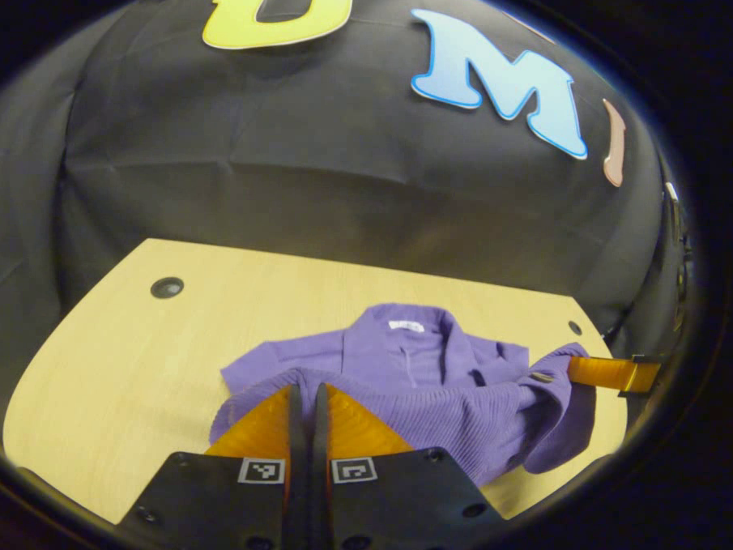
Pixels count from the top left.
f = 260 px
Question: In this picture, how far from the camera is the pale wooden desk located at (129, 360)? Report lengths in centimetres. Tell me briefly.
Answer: Close to 19.6 cm.

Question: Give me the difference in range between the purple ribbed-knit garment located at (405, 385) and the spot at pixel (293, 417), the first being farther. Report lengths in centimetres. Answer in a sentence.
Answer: That's about 17.7 cm.

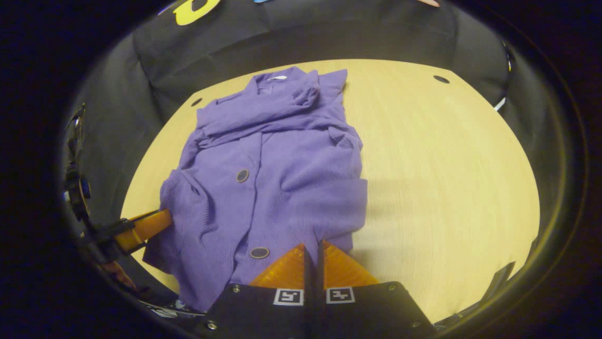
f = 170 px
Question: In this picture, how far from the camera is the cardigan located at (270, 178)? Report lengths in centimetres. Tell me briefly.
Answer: Close to 21.4 cm.

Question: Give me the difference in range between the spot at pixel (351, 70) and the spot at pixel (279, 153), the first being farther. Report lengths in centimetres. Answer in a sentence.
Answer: That's about 14.8 cm.

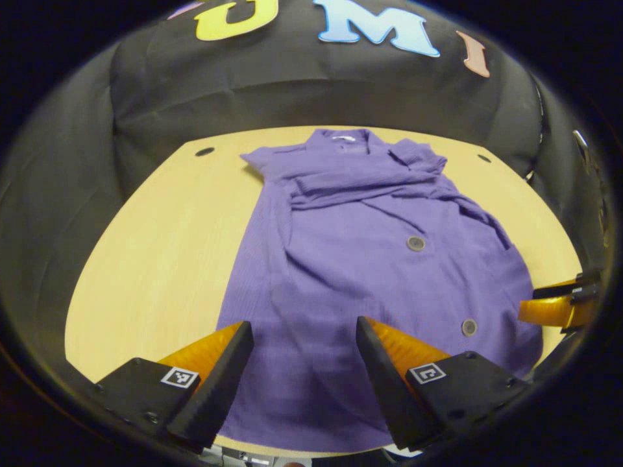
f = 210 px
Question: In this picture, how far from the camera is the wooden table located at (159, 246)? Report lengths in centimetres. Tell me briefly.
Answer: Close to 25.2 cm.

